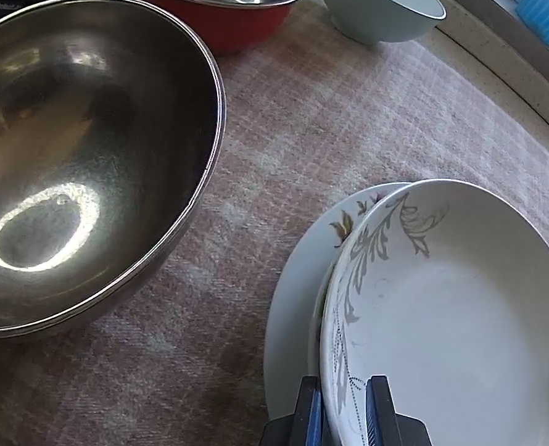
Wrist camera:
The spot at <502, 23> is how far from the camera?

approx. 40 centimeters

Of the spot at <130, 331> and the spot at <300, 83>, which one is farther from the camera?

the spot at <300, 83>

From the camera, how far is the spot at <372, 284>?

approx. 16 centimeters

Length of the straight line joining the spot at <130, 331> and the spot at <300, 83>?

approx. 19 centimeters

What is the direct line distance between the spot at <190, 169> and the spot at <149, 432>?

approx. 11 centimeters

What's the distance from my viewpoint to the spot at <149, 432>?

approx. 14 centimeters

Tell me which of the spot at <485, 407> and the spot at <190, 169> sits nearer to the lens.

the spot at <190, 169>

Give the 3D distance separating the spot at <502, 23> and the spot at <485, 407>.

approx. 49 centimeters

